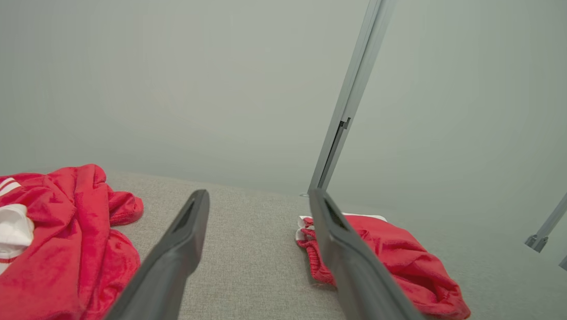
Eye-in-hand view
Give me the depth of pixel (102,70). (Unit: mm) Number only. 589
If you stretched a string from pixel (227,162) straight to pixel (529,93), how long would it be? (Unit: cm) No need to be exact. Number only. 96
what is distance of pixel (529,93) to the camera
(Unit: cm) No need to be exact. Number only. 83
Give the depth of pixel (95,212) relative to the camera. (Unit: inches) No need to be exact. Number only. 9
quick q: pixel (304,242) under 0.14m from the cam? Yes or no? No
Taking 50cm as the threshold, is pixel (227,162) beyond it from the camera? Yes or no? Yes
